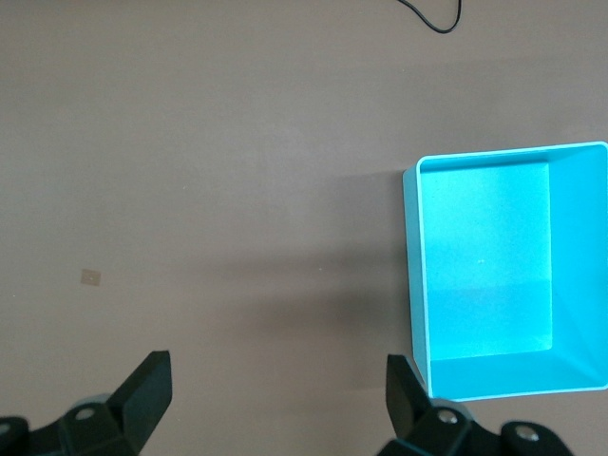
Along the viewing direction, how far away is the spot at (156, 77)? Maybe 54.0 cm.
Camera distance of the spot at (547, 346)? 56.9 cm.
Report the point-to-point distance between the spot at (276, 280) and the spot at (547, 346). Close to 43.5 cm.
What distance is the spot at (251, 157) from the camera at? Estimated at 55.0 cm.
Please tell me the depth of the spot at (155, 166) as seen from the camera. Roughly 55.1 cm from the viewpoint.
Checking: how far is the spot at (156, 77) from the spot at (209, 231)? The distance is about 24.1 cm.
